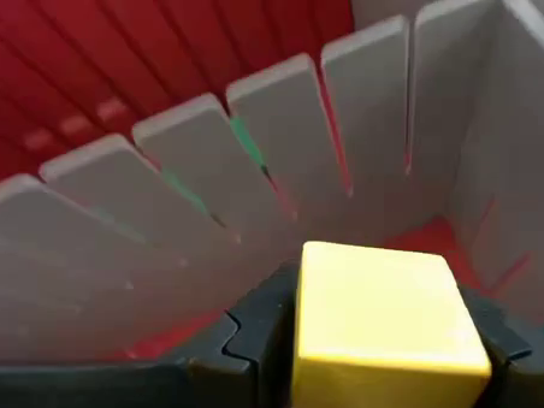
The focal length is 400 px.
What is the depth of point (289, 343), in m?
0.081
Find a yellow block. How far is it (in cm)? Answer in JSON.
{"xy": [391, 361], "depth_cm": 6.3}
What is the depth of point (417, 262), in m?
0.086
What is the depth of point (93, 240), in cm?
16.7
